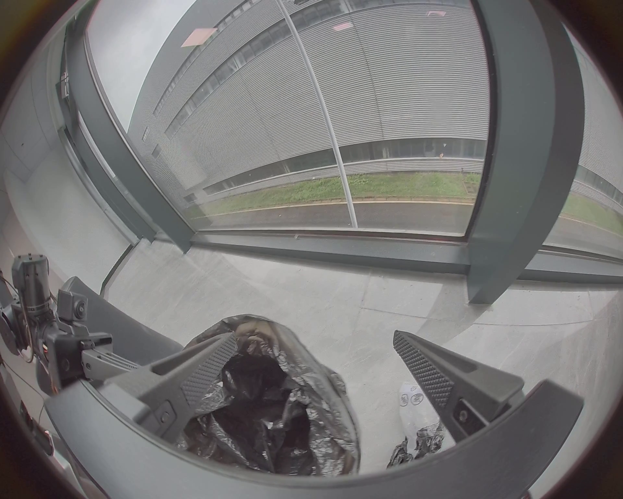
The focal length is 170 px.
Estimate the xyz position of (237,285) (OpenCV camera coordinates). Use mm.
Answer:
(-277, 128, 595)

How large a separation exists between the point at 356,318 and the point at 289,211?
0.382 meters

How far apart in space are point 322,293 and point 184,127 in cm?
69.6

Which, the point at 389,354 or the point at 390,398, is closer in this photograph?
the point at 390,398

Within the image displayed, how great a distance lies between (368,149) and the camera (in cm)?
31.0

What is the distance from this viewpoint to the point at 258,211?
603 millimetres

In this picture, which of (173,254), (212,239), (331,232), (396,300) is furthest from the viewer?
(173,254)

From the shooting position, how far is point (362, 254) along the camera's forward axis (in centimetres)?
44.1

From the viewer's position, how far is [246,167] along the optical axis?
46.2 centimetres

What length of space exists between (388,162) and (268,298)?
491 mm

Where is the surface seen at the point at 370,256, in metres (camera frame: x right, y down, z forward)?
(0.155, 0.015, 0.431)

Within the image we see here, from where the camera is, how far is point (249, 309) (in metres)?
0.506

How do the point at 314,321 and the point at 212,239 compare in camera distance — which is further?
the point at 212,239

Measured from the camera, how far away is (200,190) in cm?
63.0

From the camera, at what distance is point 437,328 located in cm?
29.7

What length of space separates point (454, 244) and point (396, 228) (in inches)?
6.28

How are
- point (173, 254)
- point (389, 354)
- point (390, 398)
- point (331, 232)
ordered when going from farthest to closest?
point (173, 254), point (331, 232), point (389, 354), point (390, 398)

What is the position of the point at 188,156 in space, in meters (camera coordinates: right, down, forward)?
(-0.462, -0.354, 0.491)

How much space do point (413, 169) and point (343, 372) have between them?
0.456m

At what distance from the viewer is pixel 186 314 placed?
0.579 meters

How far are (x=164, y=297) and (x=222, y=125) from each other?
2.965 ft

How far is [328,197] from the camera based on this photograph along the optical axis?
1.464 ft

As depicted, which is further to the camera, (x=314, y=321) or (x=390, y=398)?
(x=314, y=321)
